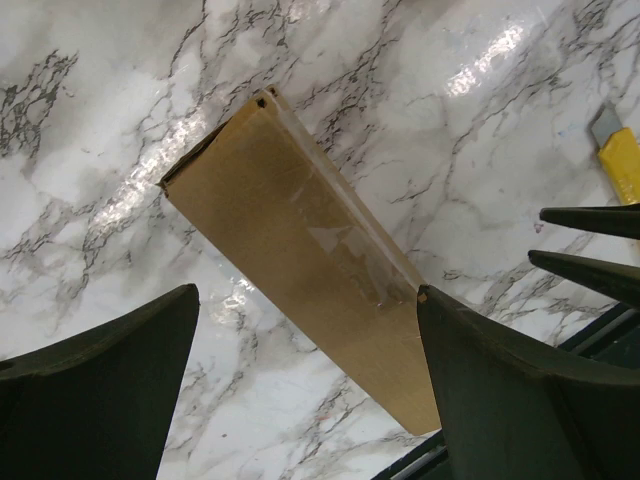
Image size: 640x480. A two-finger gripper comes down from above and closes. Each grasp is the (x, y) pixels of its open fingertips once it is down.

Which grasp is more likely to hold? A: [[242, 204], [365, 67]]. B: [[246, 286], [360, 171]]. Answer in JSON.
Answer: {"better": "B", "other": "finger_hits_object"}

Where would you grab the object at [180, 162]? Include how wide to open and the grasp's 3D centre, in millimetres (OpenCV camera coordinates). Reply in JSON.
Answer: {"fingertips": [[285, 323], [409, 233]], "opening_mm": 75, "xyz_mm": [11, 17, 190]}

